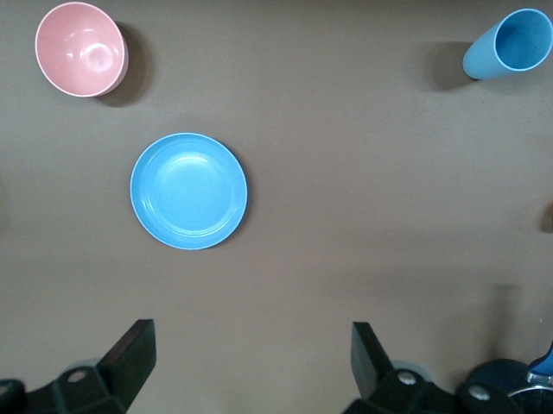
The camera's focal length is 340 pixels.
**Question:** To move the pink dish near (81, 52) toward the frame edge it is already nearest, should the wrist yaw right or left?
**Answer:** right

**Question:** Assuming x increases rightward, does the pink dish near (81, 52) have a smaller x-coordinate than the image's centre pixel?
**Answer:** yes

